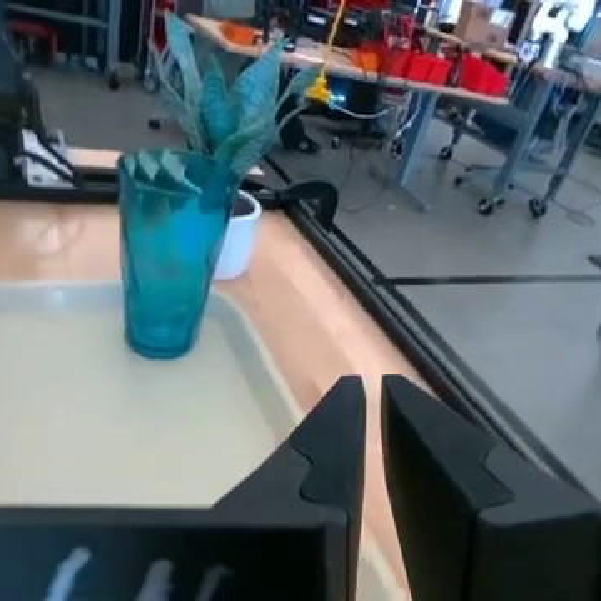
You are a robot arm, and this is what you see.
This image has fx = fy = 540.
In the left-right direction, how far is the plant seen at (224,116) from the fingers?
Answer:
Roughly 100 millimeters to the left for the plant seen at (224,116).
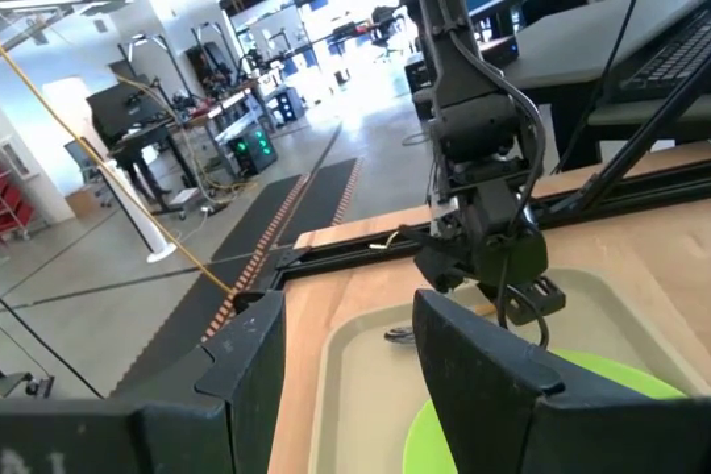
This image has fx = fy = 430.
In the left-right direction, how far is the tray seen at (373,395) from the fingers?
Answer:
Roughly 63 millimeters to the right for the tray seen at (373,395).
